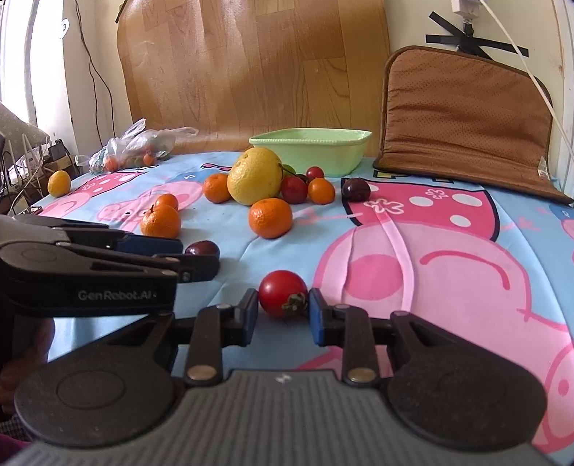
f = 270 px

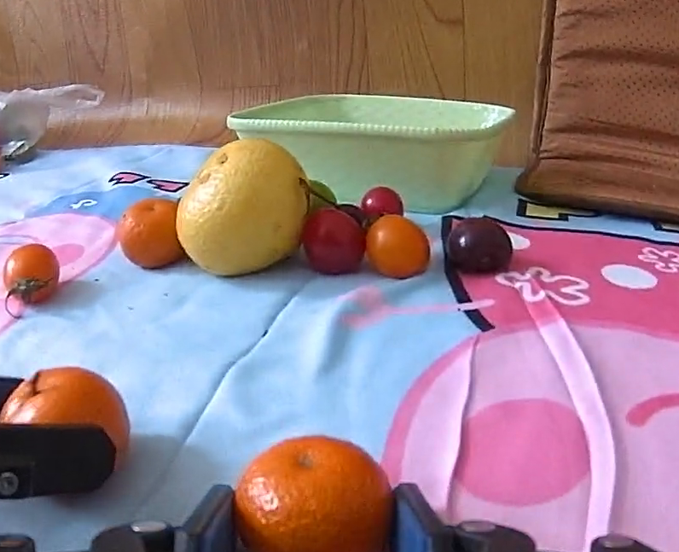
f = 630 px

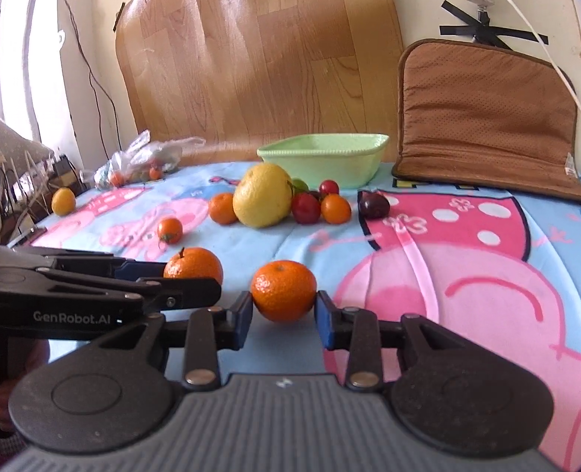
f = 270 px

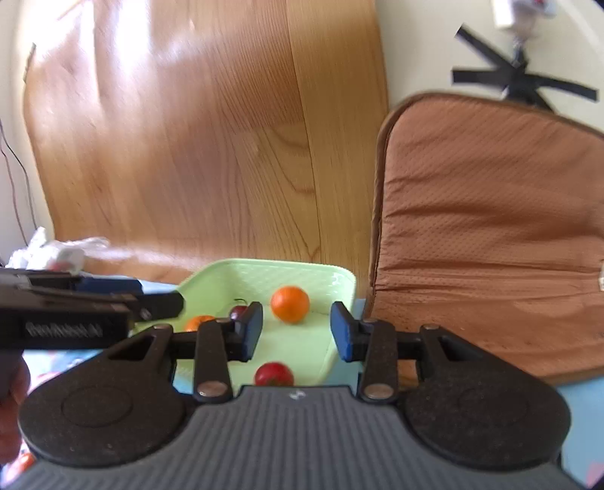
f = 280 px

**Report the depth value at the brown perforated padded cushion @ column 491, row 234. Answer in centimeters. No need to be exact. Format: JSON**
{"result_cm": 26}

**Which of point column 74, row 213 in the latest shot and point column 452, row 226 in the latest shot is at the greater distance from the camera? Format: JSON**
{"result": "point column 74, row 213 in the latest shot"}

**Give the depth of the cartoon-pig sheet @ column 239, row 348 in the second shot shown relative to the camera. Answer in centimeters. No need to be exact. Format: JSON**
{"result_cm": 24}

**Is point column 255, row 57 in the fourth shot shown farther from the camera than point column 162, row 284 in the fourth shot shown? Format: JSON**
{"result": false}

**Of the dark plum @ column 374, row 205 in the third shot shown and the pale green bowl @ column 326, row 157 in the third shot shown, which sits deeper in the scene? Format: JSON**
{"result": "pale green bowl"}

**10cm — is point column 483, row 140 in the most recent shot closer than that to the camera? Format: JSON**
{"result": false}

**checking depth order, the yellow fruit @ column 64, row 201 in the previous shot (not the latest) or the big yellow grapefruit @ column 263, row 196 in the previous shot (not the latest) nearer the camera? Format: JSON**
{"result": "big yellow grapefruit"}

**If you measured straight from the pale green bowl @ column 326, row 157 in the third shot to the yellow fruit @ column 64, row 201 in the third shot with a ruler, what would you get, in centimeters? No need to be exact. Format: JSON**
{"result_cm": 57}

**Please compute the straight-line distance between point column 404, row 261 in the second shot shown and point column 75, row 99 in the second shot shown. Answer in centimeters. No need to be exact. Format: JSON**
{"result_cm": 51}

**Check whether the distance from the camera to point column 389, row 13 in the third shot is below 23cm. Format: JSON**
{"result": false}

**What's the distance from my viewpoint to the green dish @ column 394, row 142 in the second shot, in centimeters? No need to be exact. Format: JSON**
{"result_cm": 36}

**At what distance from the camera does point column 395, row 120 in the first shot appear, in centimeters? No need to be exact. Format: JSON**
{"result_cm": 47}

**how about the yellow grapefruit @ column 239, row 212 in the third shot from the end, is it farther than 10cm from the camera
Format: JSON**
{"result": true}

